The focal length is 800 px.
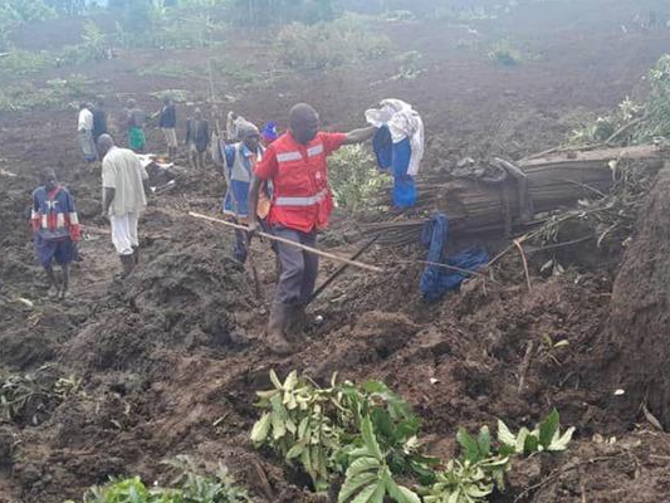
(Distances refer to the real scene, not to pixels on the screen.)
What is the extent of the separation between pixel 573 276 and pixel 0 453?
4.21m

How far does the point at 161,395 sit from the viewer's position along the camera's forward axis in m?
5.88

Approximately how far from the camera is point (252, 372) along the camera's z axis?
559 centimetres

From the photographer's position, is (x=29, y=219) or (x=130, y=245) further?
(x=29, y=219)

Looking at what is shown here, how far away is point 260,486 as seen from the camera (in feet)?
13.7

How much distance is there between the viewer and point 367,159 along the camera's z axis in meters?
11.5

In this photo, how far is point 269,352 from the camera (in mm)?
6128

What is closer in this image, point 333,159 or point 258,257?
point 258,257

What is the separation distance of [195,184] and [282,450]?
9.92 m

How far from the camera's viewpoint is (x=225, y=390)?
543 centimetres

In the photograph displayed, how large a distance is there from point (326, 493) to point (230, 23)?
38.3 meters

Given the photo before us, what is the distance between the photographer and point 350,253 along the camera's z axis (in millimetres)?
8648

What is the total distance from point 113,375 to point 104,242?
5.24 m

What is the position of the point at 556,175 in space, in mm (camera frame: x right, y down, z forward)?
(1818, -625, 6503)

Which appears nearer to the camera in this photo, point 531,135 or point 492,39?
point 531,135

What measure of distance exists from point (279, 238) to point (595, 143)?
3.55 meters

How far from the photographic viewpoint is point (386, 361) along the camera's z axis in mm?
5487

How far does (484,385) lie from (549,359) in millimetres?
471

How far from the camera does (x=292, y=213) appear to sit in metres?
6.47

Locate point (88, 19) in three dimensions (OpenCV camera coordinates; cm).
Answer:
(-1305, -1230, 4289)

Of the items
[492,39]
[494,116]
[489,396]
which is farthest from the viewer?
[492,39]

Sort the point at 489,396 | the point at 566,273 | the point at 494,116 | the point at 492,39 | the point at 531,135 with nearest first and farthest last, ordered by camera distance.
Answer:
1. the point at 489,396
2. the point at 566,273
3. the point at 531,135
4. the point at 494,116
5. the point at 492,39

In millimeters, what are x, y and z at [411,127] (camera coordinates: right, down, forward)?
(640, -1032, 6641)
